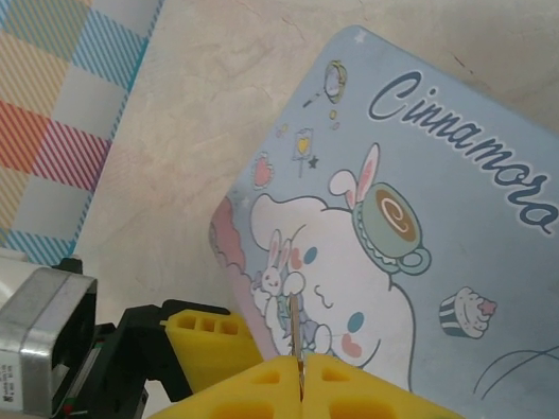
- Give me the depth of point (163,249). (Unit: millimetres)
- 420 millimetres.
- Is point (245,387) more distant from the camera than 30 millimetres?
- Yes.
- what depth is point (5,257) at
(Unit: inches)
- 7 inches.
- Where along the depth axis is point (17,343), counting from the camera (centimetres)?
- 14 centimetres.
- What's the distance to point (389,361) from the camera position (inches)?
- 5 inches.
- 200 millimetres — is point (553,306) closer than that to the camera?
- Yes.
